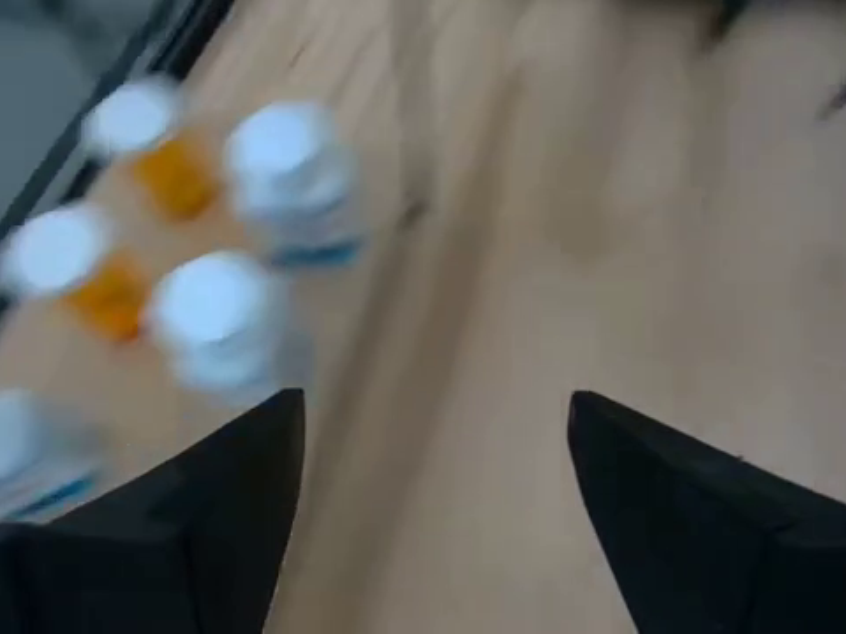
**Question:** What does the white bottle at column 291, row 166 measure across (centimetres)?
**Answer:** 5.7

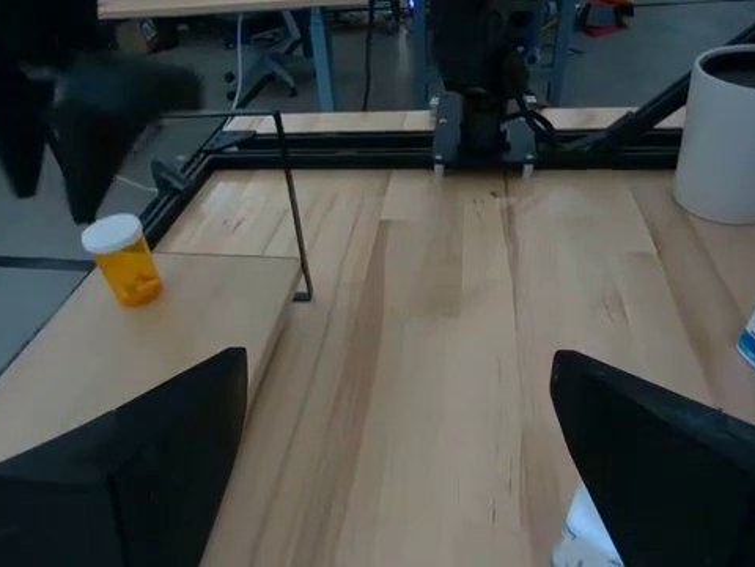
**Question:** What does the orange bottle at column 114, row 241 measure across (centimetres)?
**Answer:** 3.9

